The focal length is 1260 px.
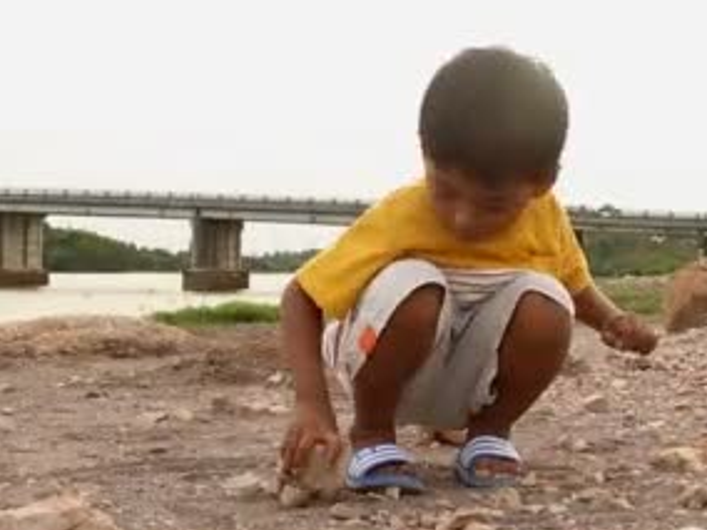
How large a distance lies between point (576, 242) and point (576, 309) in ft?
0.78

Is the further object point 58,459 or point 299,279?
point 58,459

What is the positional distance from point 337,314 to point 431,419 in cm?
54

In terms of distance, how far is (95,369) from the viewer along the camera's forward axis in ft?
28.3

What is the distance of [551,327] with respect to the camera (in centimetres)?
355

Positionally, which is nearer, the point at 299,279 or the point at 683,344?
the point at 299,279

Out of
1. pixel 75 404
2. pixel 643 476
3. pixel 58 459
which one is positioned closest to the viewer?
pixel 643 476

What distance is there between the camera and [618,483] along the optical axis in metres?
3.63

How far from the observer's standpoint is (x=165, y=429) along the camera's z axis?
207 inches

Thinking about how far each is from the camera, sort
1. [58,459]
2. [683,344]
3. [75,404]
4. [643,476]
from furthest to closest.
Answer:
1. [683,344]
2. [75,404]
3. [58,459]
4. [643,476]

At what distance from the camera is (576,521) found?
3.12 metres

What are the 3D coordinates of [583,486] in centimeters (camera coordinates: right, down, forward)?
(66, 64, 361)

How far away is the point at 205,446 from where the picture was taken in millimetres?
4671

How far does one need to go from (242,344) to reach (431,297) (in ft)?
19.8

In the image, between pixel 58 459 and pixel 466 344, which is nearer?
pixel 466 344

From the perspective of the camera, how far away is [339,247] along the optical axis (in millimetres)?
3545

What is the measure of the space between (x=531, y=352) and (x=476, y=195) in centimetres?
57

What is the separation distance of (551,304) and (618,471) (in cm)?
66

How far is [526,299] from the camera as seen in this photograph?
3538 mm

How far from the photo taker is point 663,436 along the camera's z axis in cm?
465

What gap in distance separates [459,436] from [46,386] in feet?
11.5

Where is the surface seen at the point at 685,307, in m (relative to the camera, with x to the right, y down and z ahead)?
(2.92, 0.37, 11.01)

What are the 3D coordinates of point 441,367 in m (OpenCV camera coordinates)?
(0.26, 0.30, 3.66)
